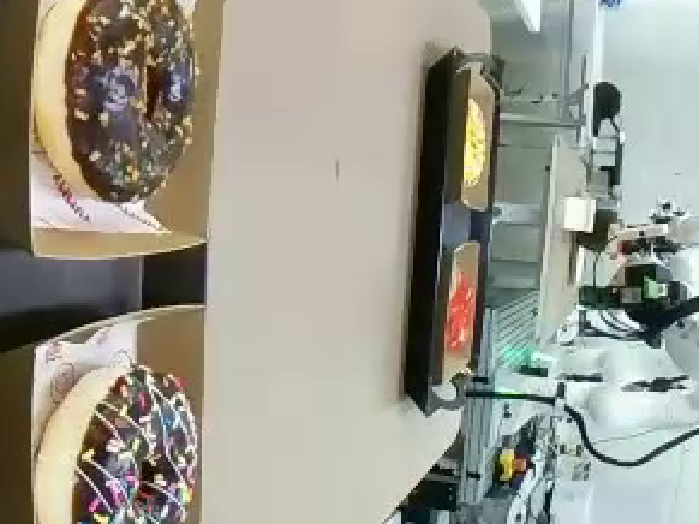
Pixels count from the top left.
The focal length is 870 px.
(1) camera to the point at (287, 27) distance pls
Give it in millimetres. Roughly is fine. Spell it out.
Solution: Five hundred forty-five millimetres
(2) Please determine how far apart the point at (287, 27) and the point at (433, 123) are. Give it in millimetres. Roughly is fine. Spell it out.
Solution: Three hundred fifty-two millimetres
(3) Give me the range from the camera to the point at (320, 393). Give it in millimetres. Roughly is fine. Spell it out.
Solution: Six hundred sixty-one millimetres
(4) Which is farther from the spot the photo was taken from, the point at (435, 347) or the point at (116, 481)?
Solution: The point at (435, 347)
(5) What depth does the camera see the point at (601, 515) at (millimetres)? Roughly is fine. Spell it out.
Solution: Two thousand six hundred sixty-one millimetres
